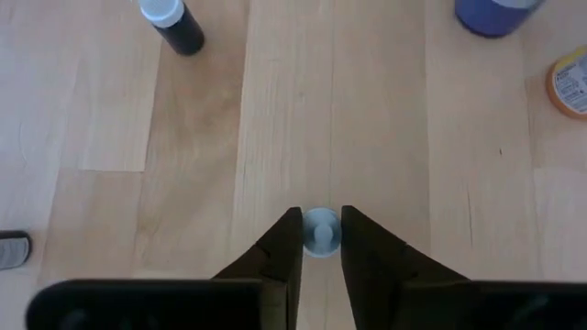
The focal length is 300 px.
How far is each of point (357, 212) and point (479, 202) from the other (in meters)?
0.07

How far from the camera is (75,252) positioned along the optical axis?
14.6 centimetres

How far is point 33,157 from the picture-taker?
157 mm

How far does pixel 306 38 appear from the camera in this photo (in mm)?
157

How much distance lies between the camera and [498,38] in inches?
5.85

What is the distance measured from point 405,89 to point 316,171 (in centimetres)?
6.1

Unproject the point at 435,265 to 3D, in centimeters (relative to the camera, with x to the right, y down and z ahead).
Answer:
(3.0, 2.1, 6.3)

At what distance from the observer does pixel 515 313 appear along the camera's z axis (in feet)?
0.11

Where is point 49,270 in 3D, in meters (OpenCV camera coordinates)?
(-0.123, 0.051, 0.146)

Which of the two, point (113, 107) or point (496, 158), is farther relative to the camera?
point (113, 107)

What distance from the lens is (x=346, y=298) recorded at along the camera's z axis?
5.23 inches

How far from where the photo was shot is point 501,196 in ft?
0.44

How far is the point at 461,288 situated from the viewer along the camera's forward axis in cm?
3.9

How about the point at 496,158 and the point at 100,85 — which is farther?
the point at 100,85

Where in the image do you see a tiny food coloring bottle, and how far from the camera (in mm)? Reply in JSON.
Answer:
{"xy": [320, 230], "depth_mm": 97}

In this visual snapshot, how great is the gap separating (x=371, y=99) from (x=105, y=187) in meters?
0.14

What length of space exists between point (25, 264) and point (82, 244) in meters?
0.03
